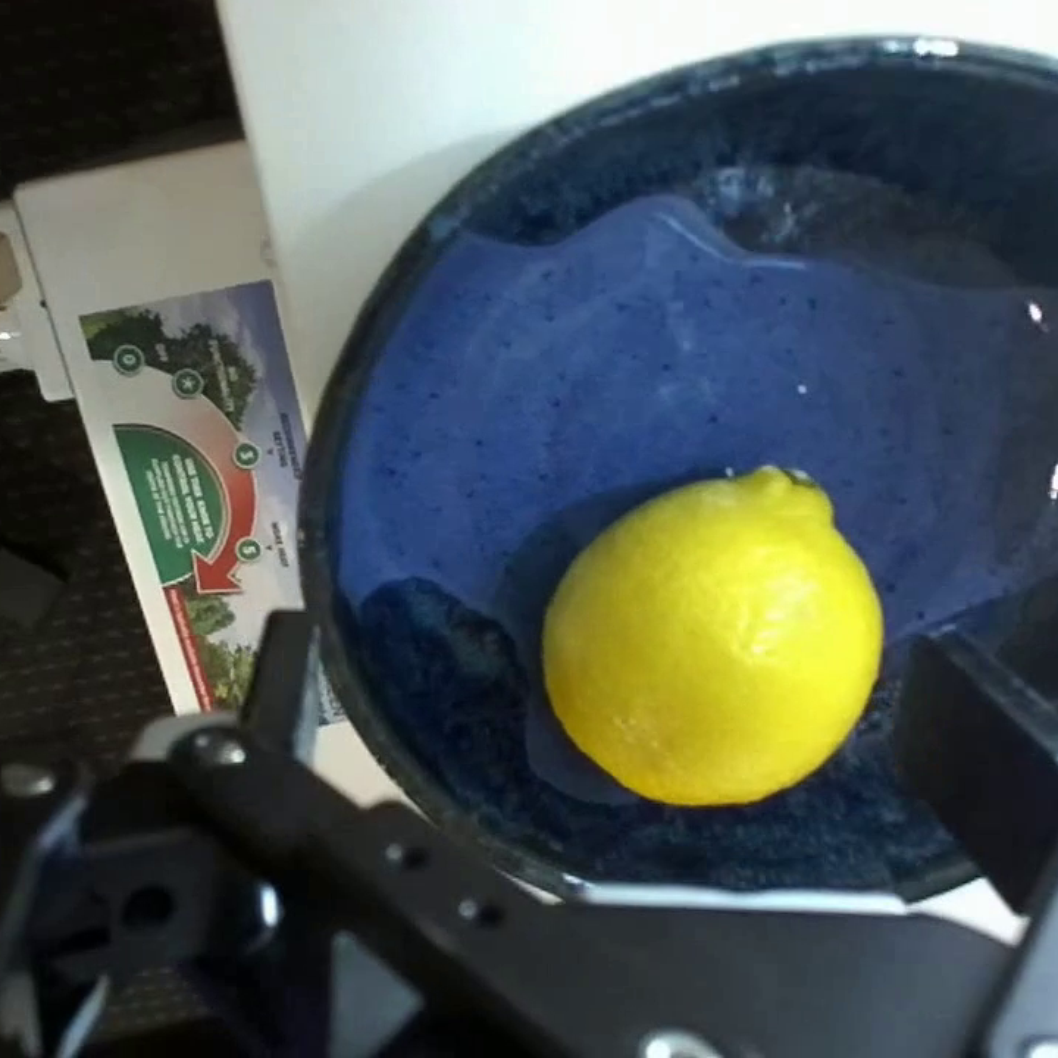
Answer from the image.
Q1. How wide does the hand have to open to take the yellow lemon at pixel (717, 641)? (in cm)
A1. 7.7 cm

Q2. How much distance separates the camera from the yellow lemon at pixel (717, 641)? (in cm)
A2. 22.8 cm

